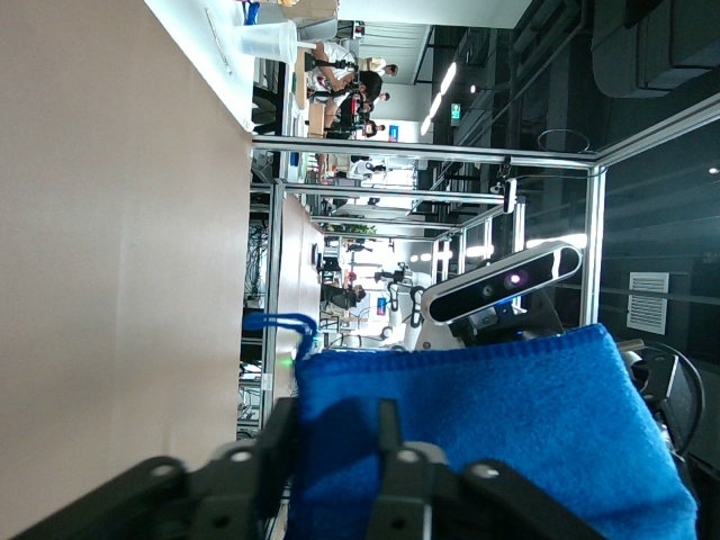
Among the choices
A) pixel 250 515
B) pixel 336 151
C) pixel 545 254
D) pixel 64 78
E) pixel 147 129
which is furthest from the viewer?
pixel 336 151

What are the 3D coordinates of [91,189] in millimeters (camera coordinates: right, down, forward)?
(-374, -117, 595)

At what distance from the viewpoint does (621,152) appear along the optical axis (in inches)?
48.63

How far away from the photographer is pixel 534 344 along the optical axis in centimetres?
16.7

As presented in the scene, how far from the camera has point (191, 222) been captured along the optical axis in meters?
0.946

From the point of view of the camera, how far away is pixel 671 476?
14.3cm

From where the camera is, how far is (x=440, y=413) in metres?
0.155

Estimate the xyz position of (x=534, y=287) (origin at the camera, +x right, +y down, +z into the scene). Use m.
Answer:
(0.096, 0.007, 0.243)

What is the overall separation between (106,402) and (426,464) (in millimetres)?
689

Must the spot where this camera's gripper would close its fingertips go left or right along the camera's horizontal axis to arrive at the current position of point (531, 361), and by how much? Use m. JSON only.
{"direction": "right", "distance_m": 0.074}

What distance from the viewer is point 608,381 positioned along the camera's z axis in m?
0.160

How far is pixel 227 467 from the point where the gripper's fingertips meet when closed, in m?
0.058

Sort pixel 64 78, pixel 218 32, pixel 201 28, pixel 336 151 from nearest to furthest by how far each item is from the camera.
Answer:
pixel 64 78 < pixel 201 28 < pixel 218 32 < pixel 336 151

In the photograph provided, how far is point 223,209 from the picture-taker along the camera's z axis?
114.7cm

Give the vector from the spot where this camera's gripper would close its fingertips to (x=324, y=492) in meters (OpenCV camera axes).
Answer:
(-0.002, 0.007, -0.026)

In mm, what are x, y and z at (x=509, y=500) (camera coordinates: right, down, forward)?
(33, 51, 99)

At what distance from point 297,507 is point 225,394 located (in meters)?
1.206

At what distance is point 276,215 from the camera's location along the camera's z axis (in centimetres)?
184.7

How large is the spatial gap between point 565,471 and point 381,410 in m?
0.064

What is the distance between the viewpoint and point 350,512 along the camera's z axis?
13.6 cm

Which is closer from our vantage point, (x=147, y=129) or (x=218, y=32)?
(x=147, y=129)

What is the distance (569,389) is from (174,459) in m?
0.133

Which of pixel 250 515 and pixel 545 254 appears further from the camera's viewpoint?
pixel 545 254

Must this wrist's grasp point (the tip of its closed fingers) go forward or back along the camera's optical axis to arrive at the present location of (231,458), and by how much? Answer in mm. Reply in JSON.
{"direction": "back", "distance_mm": 47}

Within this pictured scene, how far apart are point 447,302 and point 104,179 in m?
0.586

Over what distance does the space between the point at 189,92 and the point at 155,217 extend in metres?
0.298

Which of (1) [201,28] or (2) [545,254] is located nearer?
(2) [545,254]
